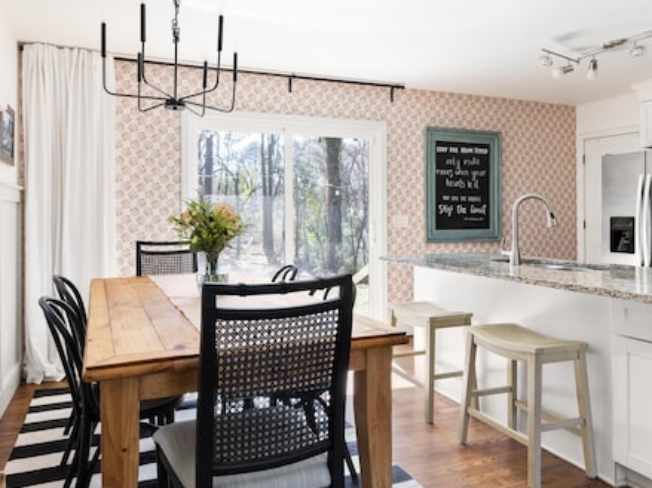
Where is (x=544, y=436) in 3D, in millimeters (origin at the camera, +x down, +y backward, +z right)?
(970, -2743, 1098)

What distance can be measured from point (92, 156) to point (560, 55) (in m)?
3.64

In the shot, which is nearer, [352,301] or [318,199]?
[352,301]

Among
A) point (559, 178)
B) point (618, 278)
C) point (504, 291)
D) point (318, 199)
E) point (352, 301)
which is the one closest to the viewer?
point (352, 301)

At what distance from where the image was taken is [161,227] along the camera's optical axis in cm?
426

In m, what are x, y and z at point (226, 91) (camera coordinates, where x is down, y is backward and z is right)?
(-1.29, -4.41, -0.84)

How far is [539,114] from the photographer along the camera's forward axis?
575cm

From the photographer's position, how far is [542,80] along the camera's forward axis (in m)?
4.82

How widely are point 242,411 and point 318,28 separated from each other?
9.04ft

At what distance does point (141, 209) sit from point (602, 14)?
3.50 m

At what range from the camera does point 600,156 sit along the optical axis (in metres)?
5.73

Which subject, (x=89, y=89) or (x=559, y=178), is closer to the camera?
(x=89, y=89)

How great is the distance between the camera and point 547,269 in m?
2.93

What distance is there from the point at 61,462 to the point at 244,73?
322 centimetres

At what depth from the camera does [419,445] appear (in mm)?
2737

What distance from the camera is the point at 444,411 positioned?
3.24 meters

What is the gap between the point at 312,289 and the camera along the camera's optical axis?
137 centimetres

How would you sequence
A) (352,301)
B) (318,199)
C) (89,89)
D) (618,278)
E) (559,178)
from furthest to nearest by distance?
(559,178)
(318,199)
(89,89)
(618,278)
(352,301)

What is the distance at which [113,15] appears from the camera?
320cm

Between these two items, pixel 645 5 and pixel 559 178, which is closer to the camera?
pixel 645 5

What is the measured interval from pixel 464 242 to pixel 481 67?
1.78m

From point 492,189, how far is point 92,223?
3.85 meters

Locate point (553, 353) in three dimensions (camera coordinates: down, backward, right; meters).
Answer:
(0.47, -2.33, 0.97)
